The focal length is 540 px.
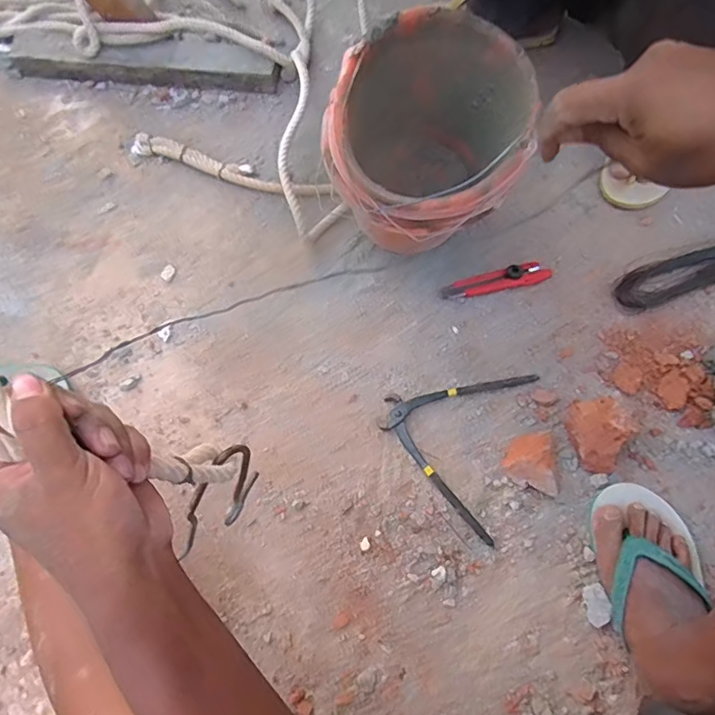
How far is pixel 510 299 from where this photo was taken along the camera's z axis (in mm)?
735

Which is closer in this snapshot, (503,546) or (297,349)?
(503,546)

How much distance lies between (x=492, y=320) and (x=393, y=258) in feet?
0.53

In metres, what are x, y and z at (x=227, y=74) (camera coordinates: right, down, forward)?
(-0.191, -0.417, 0.835)

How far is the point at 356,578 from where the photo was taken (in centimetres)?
62.7

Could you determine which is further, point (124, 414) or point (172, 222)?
point (172, 222)

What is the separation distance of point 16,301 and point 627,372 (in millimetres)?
841

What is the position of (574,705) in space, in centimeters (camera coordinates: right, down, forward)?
(23.5, 37.7, 55.7)

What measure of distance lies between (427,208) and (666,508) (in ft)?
1.47

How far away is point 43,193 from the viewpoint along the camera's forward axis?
2.709ft

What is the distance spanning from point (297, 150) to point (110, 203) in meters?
0.29

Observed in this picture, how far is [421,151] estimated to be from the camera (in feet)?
2.52

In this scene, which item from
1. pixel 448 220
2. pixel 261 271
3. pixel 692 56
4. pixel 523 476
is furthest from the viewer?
pixel 261 271

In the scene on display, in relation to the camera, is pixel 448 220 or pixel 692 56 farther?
pixel 448 220

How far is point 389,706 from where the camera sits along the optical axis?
22.55 inches

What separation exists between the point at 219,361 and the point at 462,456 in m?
0.35

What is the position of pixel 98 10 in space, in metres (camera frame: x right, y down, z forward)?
(-0.372, -0.498, 0.821)

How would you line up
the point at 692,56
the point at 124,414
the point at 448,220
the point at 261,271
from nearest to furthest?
the point at 692,56 → the point at 448,220 → the point at 124,414 → the point at 261,271

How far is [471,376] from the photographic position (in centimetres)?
71.1

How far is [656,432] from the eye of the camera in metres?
0.68

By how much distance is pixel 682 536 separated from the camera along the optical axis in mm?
607

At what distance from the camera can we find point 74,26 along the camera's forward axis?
84.0 cm

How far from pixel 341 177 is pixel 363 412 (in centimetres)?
28.8
